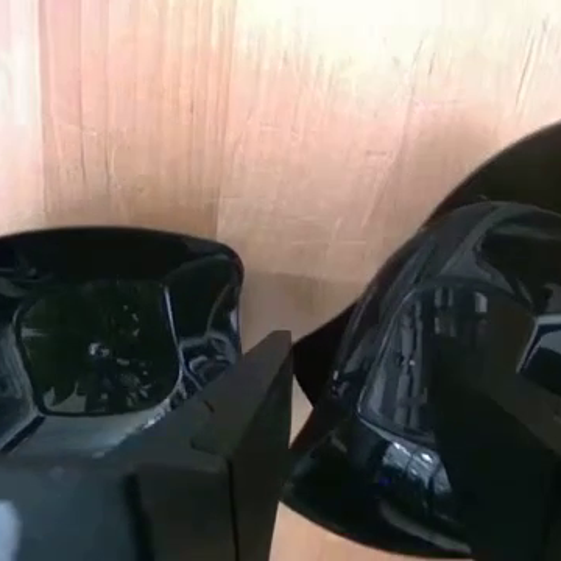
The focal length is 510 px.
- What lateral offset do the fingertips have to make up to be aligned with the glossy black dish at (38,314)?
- left 8.3 cm
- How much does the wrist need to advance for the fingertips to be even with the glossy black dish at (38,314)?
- 2.4 cm
